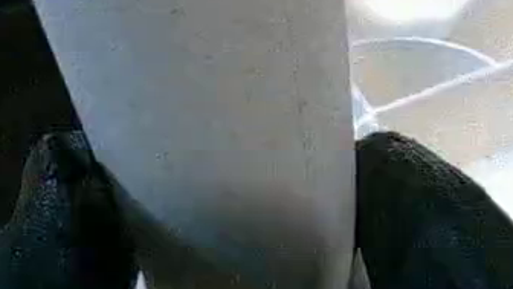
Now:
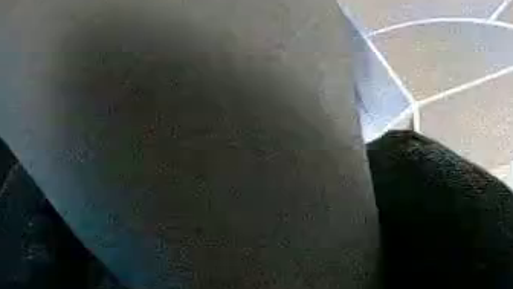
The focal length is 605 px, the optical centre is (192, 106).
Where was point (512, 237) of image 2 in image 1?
on the gripper
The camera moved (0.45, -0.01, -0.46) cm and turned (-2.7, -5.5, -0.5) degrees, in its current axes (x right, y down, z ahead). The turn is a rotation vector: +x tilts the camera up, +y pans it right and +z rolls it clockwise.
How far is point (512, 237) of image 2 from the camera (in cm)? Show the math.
In image 1: it moves with the camera, so can't triangulate
Estimated depth ≈ 6.9 cm
